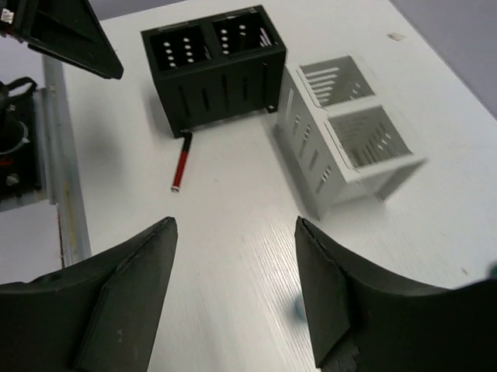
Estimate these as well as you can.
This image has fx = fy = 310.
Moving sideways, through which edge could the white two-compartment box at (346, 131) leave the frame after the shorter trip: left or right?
Right
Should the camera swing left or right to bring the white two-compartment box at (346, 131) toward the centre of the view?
Right
